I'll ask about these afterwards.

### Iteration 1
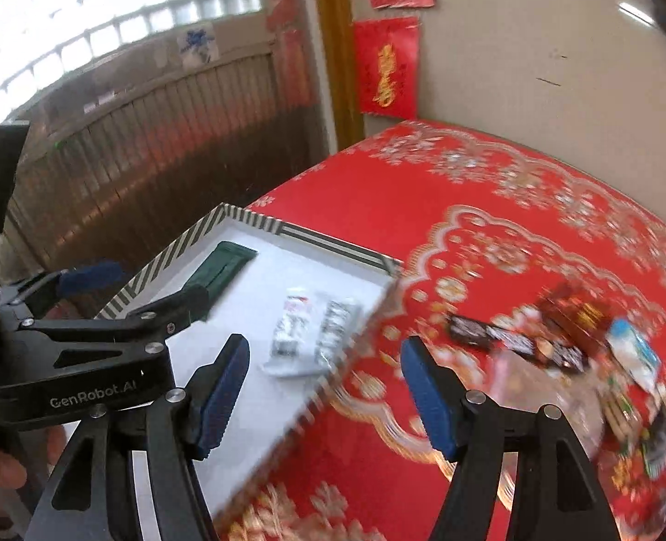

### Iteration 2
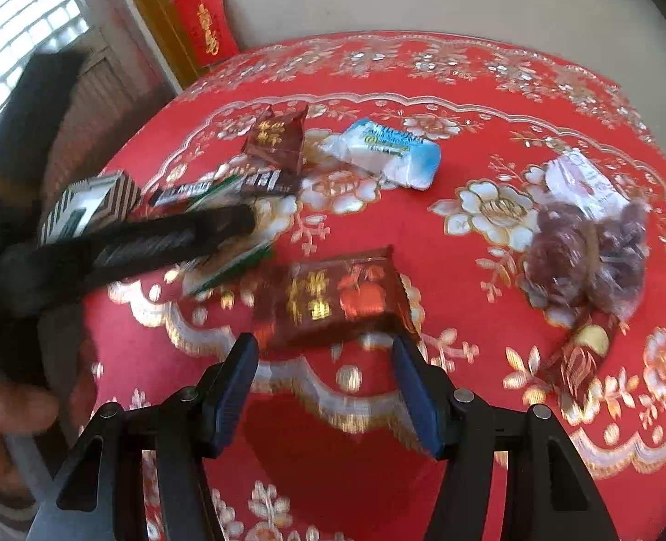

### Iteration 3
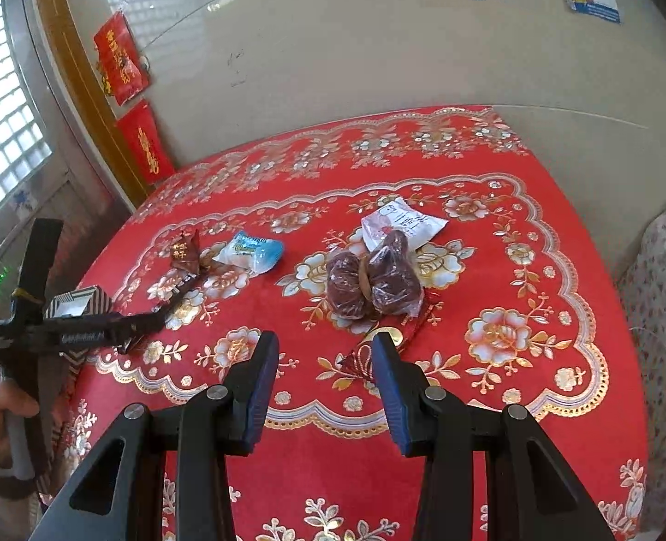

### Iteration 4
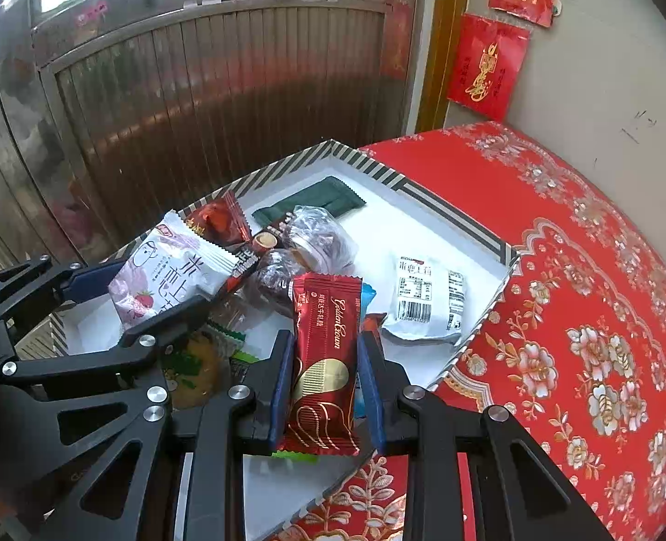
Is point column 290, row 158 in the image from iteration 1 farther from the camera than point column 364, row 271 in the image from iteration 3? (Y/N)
Y
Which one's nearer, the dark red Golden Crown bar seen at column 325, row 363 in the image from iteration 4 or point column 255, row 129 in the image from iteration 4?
The dark red Golden Crown bar seen at column 325, row 363 in the image from iteration 4
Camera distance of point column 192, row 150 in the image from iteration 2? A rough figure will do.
0.27 m
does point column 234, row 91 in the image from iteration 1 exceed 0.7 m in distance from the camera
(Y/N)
N
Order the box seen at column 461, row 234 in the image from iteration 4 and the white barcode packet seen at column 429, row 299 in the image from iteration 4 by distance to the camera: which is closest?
The white barcode packet
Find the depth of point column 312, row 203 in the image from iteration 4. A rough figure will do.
0.26 m
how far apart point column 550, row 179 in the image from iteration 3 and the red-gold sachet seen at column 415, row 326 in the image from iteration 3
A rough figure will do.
0.26 m
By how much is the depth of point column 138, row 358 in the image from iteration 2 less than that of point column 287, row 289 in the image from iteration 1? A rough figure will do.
0.10 m
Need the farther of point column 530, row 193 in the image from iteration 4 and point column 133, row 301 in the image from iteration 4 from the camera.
Point column 530, row 193 in the image from iteration 4
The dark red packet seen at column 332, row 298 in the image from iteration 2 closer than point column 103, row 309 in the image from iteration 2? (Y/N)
Y
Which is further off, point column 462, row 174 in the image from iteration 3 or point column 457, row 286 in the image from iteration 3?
Point column 462, row 174 in the image from iteration 3
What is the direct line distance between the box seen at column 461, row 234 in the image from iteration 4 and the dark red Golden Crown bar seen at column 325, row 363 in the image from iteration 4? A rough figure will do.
0.18 m
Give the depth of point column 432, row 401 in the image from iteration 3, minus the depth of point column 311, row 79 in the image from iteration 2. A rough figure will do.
-0.23 m
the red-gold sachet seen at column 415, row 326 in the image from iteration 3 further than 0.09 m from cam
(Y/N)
Y
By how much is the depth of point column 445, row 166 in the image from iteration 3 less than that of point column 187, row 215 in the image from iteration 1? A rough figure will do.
0.19 m
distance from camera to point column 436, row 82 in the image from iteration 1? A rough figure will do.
0.50 m
